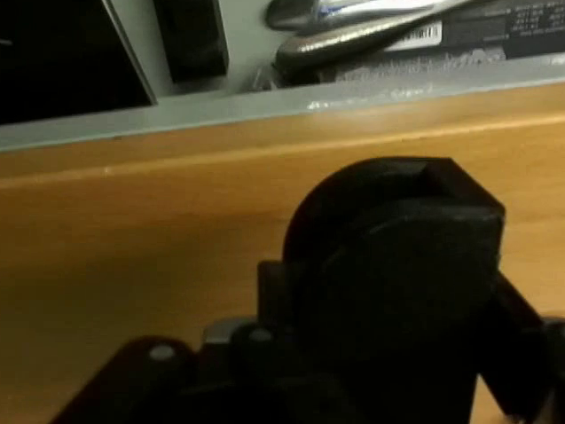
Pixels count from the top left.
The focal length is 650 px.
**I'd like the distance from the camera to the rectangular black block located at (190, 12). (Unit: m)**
0.398 meters

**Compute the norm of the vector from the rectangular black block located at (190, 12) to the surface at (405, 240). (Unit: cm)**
30.0 centimeters

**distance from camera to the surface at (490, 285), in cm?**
14.9 centimeters

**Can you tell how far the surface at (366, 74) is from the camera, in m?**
0.401 meters

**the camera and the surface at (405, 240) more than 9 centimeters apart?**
yes

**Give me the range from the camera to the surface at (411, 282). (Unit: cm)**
14.4 centimeters

